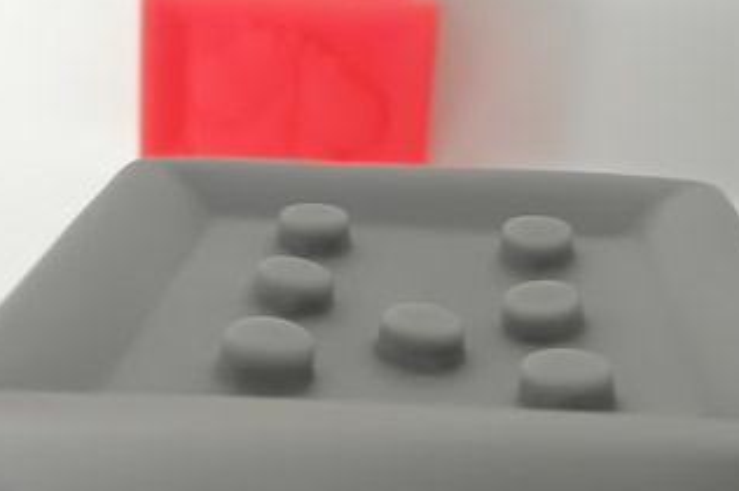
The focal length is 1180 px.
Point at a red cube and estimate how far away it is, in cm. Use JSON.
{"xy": [270, 57], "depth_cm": 22.0}
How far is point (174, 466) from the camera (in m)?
0.07
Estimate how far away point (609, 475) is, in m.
0.07
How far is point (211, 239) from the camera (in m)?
0.10
